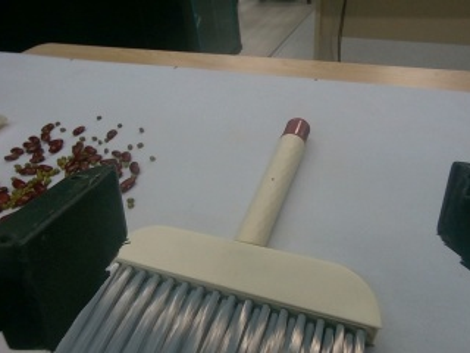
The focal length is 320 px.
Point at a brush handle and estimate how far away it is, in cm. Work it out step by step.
Position in the image: (263, 209)
Edge pixels: (263, 177), (288, 187)
Apparent size = sqrt((288 - 263)**2 + (187 - 177)**2) = 27 px
Real size ~ 2.0 cm
Depth = focal length * real size / apparent size = 320 * 2.0 / 27 = 23.7 cm
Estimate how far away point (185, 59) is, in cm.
52.7
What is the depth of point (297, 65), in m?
0.47
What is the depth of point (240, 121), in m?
0.33
